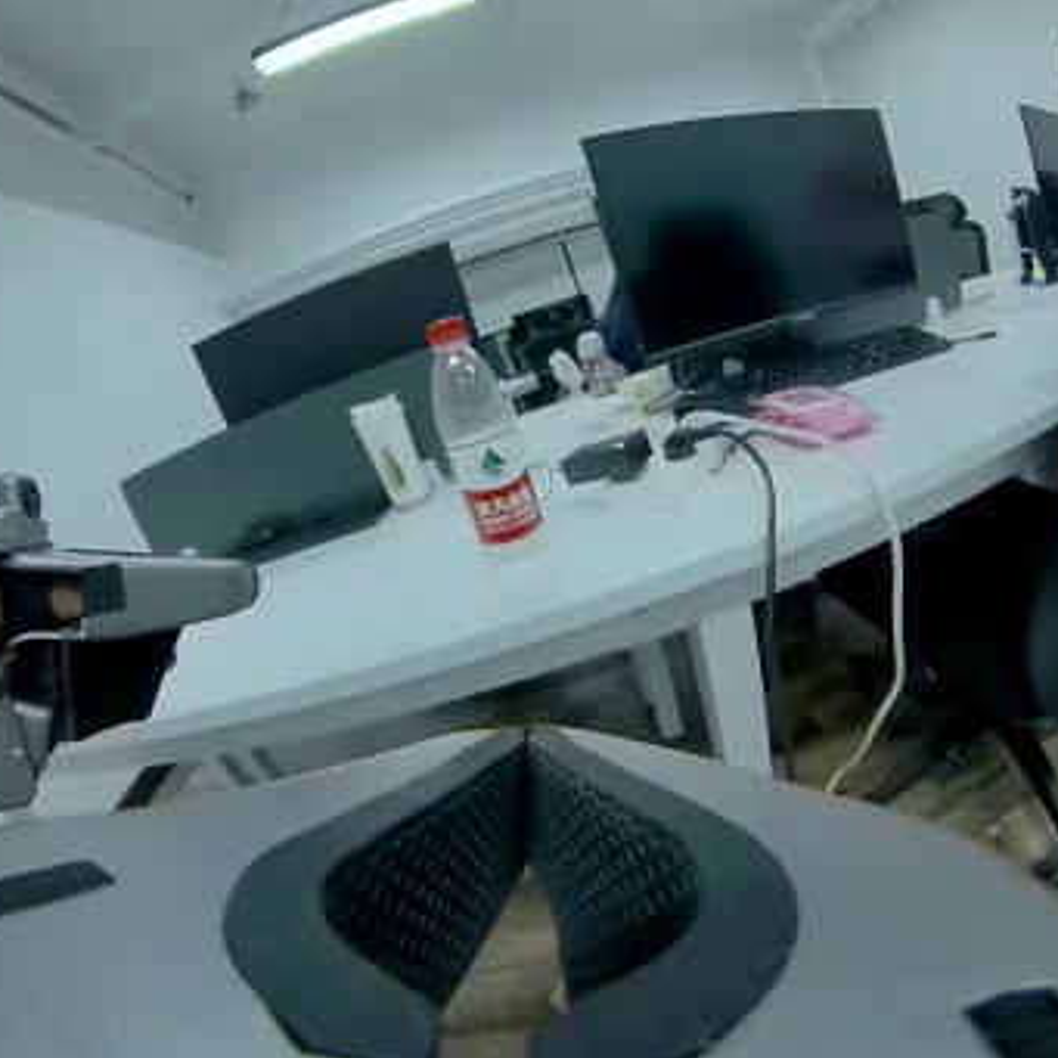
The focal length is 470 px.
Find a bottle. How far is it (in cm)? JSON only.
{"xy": [470, 407], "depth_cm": 37.3}
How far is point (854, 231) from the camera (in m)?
0.696
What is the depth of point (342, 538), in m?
0.747
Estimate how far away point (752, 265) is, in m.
0.692
